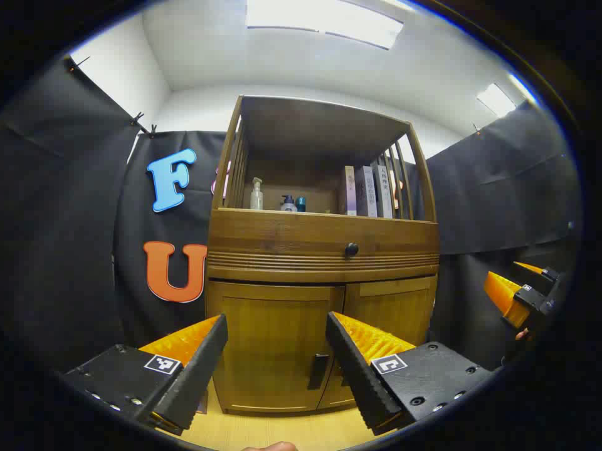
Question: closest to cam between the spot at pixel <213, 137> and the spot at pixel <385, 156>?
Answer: Of the spot at pixel <213, 137> and the spot at pixel <385, 156>, the camera is closer to the spot at pixel <385, 156>.

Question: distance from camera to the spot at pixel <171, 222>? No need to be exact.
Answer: The camera's distance to the spot at pixel <171, 222> comes out to 690 mm.

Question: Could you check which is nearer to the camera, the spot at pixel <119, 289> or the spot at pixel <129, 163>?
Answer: Comparing how far the spot at pixel <119, 289> and the spot at pixel <129, 163> are from the camera, the nearer is the spot at pixel <119, 289>.

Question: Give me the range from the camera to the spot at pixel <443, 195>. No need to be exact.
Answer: Along the camera's viewing axis, the spot at pixel <443, 195> is 961 mm out.

